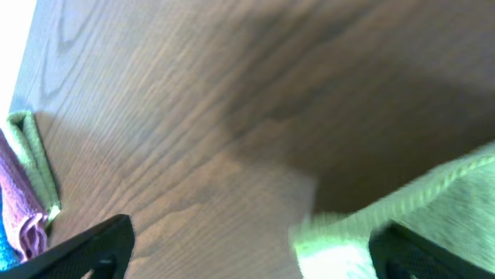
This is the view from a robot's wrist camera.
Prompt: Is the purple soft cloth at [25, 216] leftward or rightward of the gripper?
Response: left

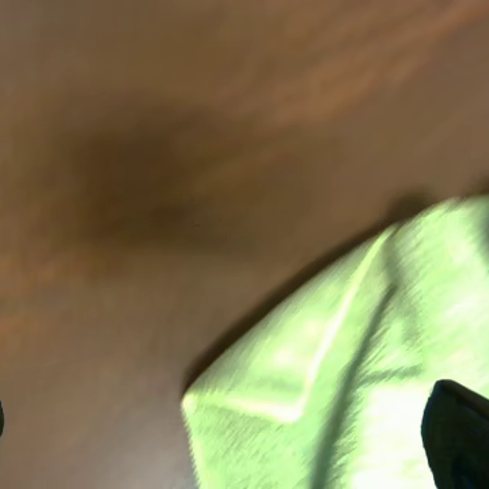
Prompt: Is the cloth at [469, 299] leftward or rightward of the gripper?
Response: right

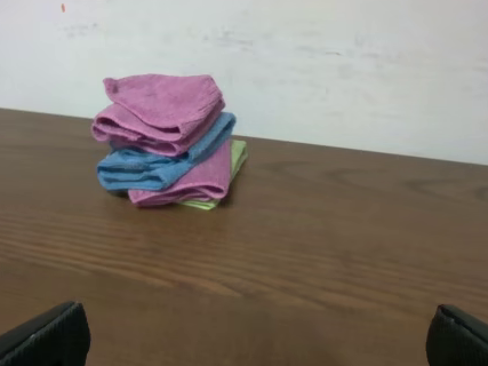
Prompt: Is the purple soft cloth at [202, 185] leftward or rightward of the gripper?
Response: left

